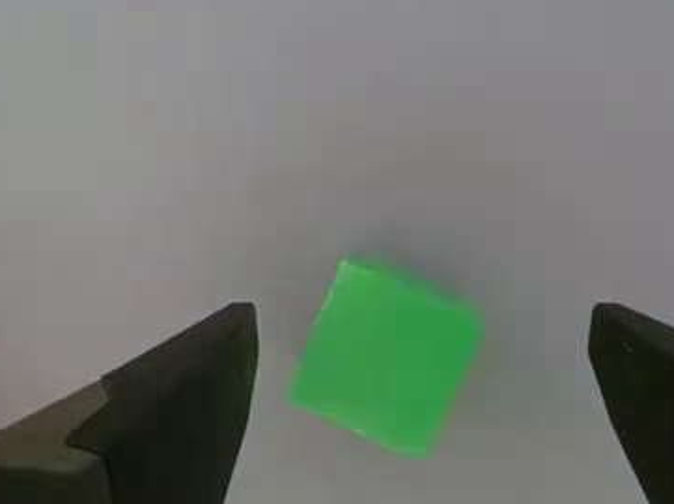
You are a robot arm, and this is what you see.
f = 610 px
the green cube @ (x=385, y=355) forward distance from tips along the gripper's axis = 0.7 cm
